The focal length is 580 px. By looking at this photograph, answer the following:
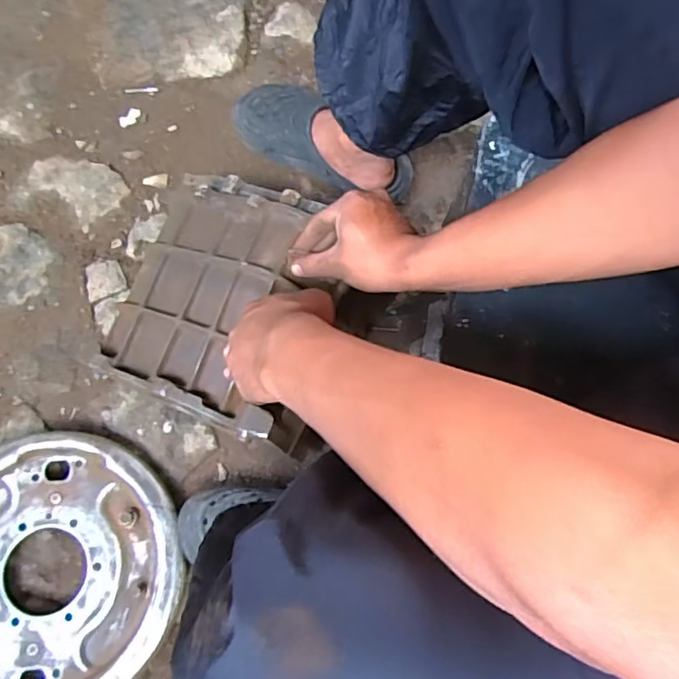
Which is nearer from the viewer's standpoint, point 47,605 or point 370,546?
point 370,546

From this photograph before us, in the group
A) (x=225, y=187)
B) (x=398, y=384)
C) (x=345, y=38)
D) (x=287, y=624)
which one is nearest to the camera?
(x=287, y=624)

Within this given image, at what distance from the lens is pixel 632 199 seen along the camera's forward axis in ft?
1.15

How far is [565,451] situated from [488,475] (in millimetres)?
27

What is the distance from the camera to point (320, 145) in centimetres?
73.7

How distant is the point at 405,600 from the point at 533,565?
0.182 feet

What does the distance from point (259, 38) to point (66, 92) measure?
29.6cm

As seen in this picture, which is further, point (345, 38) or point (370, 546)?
point (345, 38)

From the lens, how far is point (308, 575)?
0.693 ft

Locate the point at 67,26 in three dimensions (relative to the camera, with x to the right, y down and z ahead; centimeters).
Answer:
(-41.6, -48.0, 88.9)

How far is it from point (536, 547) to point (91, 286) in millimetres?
717

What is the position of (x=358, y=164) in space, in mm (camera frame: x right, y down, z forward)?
(25, -223, 738)

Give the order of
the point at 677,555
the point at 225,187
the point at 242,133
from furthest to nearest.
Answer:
the point at 242,133 → the point at 225,187 → the point at 677,555

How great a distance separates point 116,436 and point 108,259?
24.0 cm

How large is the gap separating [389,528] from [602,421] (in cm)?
9.5

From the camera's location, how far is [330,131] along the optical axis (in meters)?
0.72

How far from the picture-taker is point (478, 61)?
439mm

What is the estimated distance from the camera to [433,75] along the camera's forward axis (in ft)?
1.69

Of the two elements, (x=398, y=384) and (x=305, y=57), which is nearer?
(x=398, y=384)

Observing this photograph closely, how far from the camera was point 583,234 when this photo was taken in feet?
1.24

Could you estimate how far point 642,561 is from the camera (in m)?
0.16

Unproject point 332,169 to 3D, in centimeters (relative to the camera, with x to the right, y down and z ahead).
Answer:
(-1.0, -22.4, 76.5)

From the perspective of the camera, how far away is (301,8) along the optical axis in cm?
88.6
